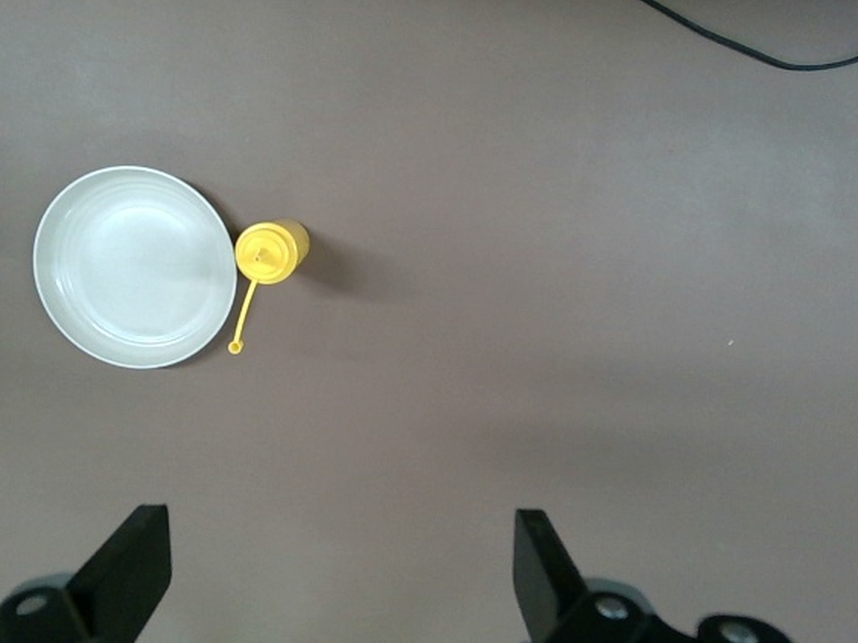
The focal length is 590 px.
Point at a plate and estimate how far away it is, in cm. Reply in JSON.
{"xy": [133, 251], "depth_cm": 58.5}
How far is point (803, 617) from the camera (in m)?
0.66
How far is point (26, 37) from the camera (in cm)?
55.6
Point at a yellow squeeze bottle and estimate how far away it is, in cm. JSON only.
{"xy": [271, 248], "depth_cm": 44.0}
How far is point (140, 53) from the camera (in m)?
0.56
